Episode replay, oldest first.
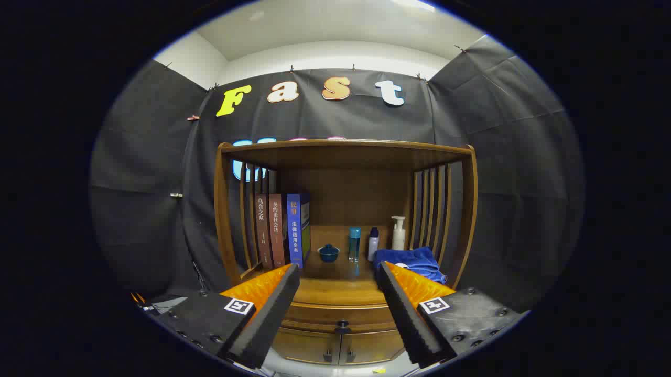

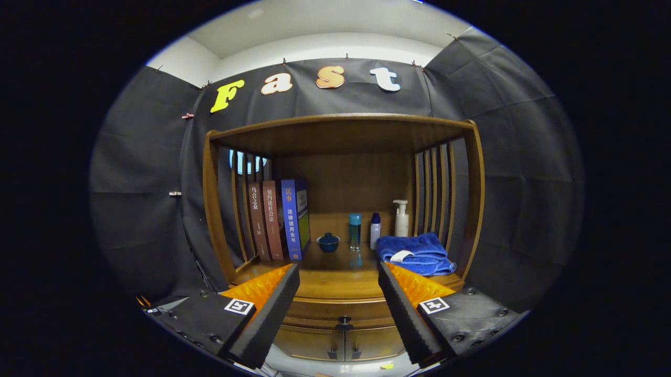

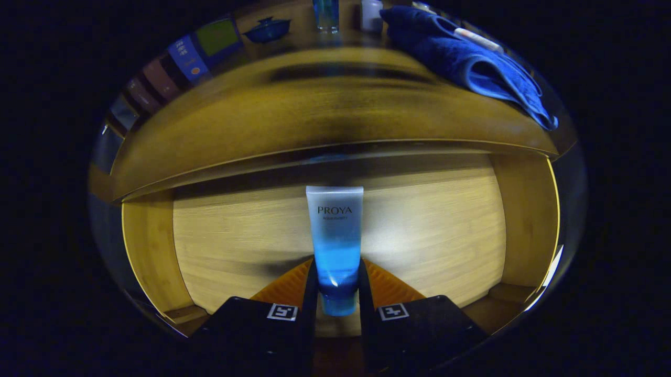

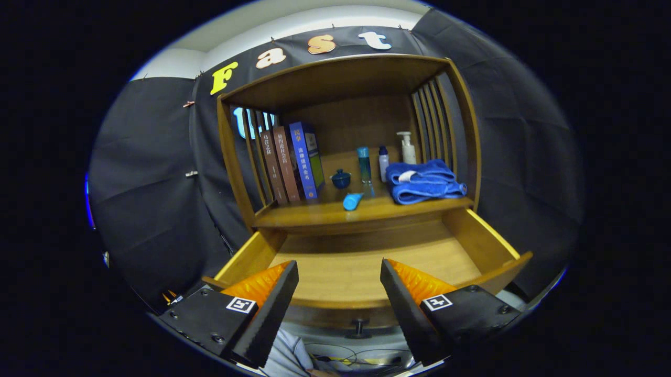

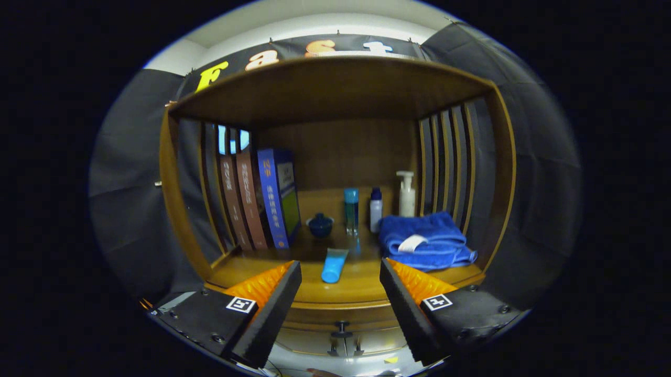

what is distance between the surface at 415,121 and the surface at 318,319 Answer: Approximately 64.4 cm
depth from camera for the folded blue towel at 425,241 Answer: Approximately 28.2 cm
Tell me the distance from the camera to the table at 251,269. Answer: Approximately 31.3 cm
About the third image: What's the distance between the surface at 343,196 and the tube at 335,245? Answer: Approximately 3.9 cm
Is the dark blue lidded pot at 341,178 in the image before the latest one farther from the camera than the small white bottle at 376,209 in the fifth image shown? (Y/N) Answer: Y
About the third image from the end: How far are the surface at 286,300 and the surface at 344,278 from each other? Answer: Approximately 4.9 cm
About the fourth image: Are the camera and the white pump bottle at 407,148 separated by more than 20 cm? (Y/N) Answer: Y
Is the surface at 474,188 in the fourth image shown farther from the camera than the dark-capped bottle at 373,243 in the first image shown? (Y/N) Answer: N
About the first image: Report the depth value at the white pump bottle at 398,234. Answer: Approximately 59.3 cm
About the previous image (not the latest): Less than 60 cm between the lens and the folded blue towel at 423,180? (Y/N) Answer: Y
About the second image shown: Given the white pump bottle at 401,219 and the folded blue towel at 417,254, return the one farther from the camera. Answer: The white pump bottle
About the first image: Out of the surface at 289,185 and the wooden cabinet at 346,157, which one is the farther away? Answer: The surface at 289,185
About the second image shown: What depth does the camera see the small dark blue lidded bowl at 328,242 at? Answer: Approximately 56.7 cm
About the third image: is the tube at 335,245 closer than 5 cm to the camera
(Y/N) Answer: N
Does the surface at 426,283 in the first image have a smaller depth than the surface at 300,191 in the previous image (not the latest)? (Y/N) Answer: Y
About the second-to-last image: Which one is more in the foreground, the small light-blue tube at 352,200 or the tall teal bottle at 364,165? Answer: The small light-blue tube
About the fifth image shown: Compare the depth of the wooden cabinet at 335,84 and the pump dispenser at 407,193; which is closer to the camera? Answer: The wooden cabinet
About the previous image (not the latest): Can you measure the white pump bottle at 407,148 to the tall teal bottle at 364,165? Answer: Approximately 16.2 cm
